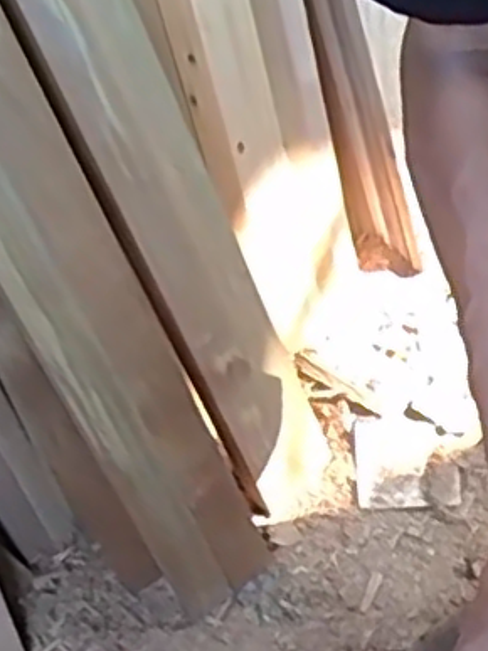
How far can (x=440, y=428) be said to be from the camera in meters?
1.24

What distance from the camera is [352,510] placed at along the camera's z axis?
119.1 cm

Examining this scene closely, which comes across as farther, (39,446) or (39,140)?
(39,446)

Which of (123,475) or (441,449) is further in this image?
(441,449)

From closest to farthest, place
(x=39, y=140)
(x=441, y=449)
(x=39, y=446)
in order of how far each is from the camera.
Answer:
(x=39, y=140), (x=39, y=446), (x=441, y=449)

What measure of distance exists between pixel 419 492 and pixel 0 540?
1.638ft

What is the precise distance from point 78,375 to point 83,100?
26.8 cm

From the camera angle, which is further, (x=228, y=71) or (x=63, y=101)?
(x=228, y=71)

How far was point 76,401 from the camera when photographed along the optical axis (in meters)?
0.98

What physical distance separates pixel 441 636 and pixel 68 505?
0.46 meters

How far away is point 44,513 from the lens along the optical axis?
115.1 centimetres

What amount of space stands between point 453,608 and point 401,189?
589 millimetres

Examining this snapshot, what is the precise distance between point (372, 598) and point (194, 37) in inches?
26.79

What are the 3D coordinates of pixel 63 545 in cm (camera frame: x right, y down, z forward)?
(-21.5, 26.5, 117.8)

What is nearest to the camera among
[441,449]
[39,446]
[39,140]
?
[39,140]

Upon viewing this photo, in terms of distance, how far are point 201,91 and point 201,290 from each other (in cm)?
23.7

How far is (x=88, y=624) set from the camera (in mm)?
1120

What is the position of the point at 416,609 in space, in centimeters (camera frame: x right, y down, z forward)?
(20.3, 33.5, 111.5)

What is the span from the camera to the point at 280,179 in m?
1.24

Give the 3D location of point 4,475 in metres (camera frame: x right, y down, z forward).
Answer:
(-0.263, 0.167, 1.098)

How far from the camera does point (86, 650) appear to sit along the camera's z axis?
1.10 metres

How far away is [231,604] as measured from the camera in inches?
44.64

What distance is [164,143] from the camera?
3.539ft
